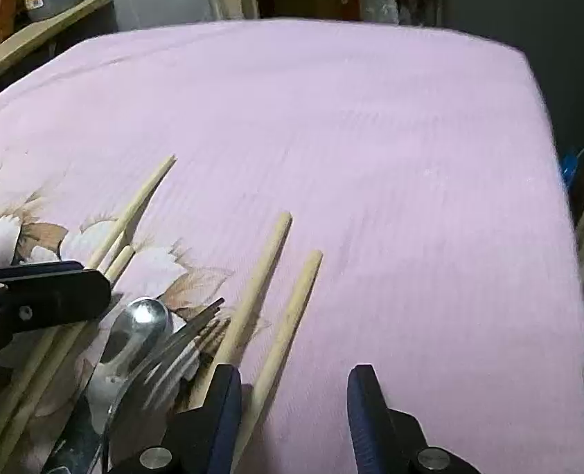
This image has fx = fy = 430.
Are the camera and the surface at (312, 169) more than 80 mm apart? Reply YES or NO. YES
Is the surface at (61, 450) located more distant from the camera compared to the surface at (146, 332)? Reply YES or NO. NO
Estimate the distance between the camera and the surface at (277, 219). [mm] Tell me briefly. The camera is 174 mm from the surface at (277, 219).
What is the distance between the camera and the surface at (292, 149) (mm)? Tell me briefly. Depth: 205 mm.
